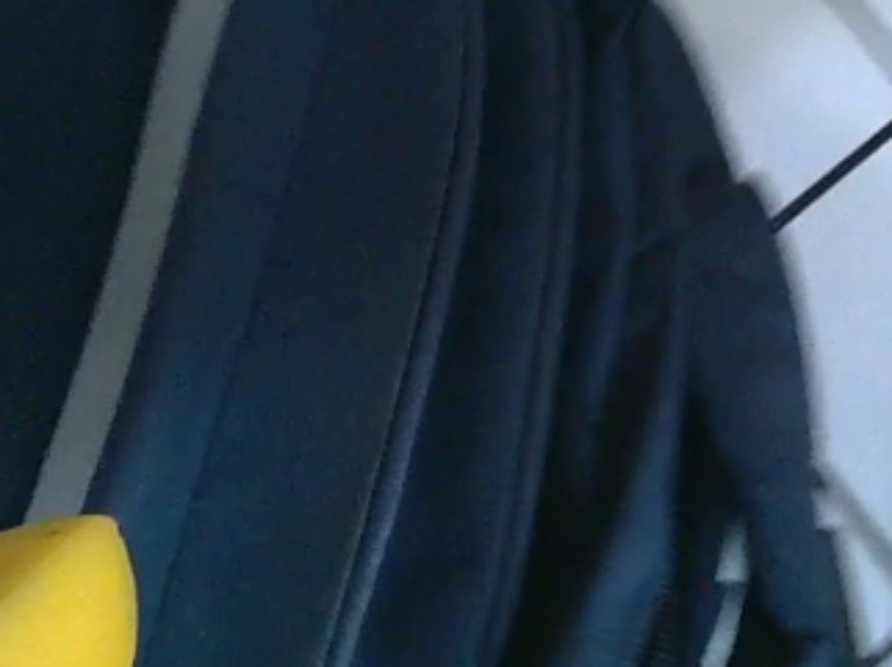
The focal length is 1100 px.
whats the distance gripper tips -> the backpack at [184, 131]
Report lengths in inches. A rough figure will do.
5
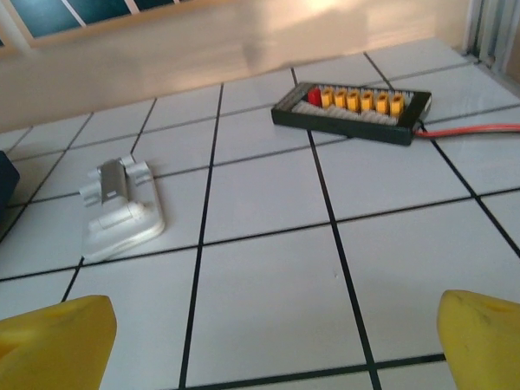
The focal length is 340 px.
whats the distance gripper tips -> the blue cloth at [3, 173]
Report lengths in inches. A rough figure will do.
13
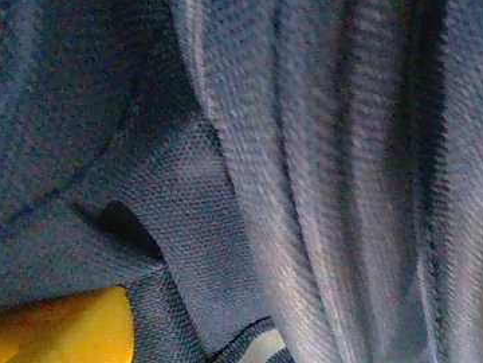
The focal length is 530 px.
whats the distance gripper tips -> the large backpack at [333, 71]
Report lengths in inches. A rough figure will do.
2
